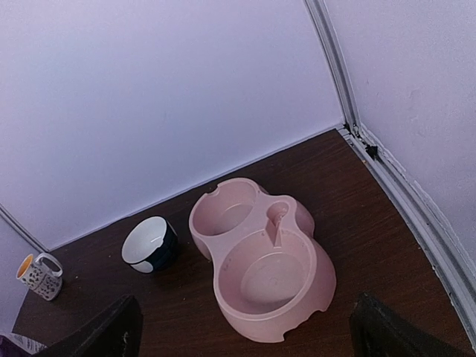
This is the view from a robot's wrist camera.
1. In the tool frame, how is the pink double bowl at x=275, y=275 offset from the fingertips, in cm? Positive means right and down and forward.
4.3, 16.6, 18.0
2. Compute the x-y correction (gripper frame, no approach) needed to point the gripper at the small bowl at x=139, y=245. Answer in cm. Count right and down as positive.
-20.5, 22.1
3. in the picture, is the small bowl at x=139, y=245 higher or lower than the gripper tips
higher
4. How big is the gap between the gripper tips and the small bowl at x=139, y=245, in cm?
42.8
